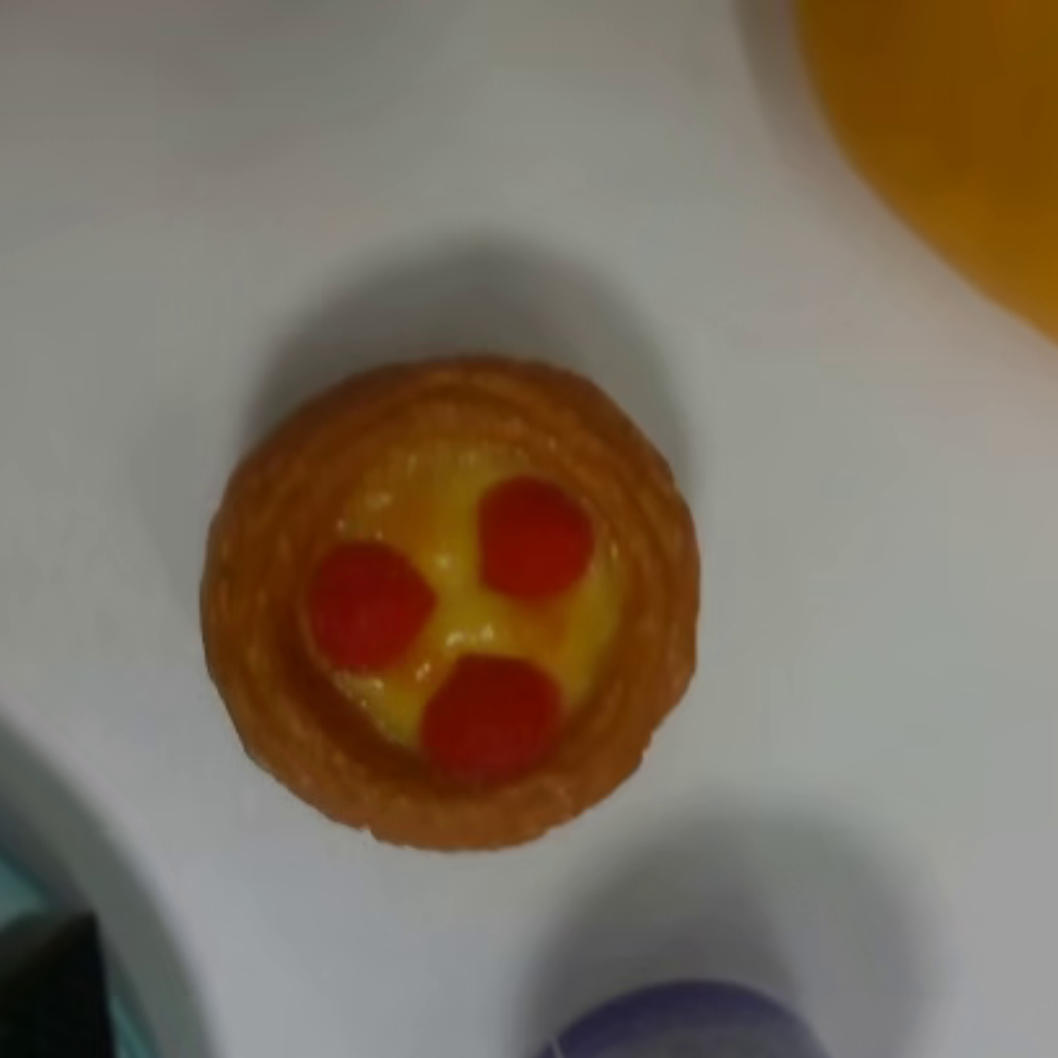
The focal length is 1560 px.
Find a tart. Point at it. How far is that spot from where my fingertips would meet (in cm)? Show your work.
Where the fingertips would meet: at (708, 1033), depth ≈ 12.0 cm
Tart: at (447, 600), depth ≈ 21.7 cm
Ahead = object depth - fingertip depth = 21.7 - 12.0 = 9.7 cm
Right of the fingertips ≈ -3.2 cm
Down from the fingertips ≈ -3.5 cm
Distance = √(ahead² + right² + down²) = √(9.7² + (-3.2)² + (-3.5)²) = 10.8 cm
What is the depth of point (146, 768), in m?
0.231
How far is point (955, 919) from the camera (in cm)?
27.5
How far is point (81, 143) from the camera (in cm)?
21.2
